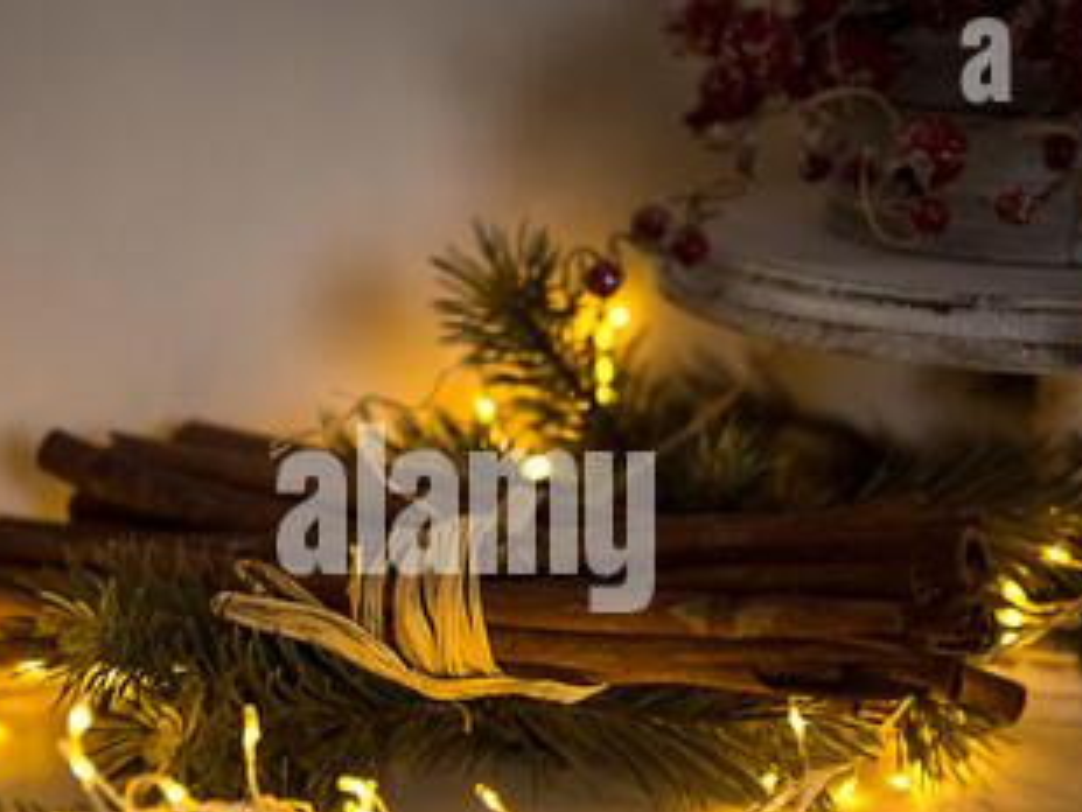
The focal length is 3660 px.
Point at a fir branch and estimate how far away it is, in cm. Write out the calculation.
Position in the image: (379, 719)
Endpoints: (36, 635), (968, 733)
Span in pixels = √((968 − 36)² + (733 − 635)²) = 937 px
True span ≈ 22.3 cm
Depth = focal length × true span / span in pixels = 3660 × 22.3 / 937 = 87.1 cm
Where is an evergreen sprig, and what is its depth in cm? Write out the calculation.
Position in the image: (526, 334)
Endpoints: (477, 225), (583, 442)
Span in pixels = √((583 − 477)² + (442 − 225)²) = 242 px
True span ≈ 6.9 cm
Depth = focal length × true span / span in pixels = 3660 × 6.9 / 242 = 104.4 cm
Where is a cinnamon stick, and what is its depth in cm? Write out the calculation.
Position in the image: (155, 488)
Endpoints: (40, 453), (278, 523)
Span in pixels = √((278 − 40)² + (523 − 453)²) = 248 px
True span ≈ 6.7 cm
Depth = focal length × true span / span in pixels = 3660 × 6.7 / 248 = 98.9 cm
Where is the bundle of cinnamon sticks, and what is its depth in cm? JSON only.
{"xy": [541, 624], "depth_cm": 86.1}
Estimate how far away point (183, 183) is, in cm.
104.5
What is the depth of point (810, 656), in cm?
83.8
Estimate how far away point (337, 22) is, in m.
1.055
